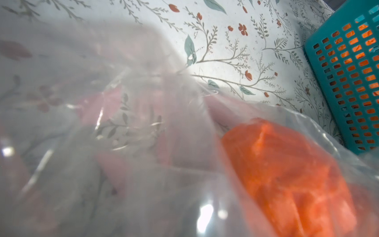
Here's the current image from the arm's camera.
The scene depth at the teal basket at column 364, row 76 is 19.7 centimetres.
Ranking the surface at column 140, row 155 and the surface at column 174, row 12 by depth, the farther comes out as the surface at column 174, row 12.
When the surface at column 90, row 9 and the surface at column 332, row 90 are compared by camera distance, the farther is the surface at column 332, row 90.
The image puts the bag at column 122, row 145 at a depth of 8.9 centimetres.
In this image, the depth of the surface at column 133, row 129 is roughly 9.4 centimetres.
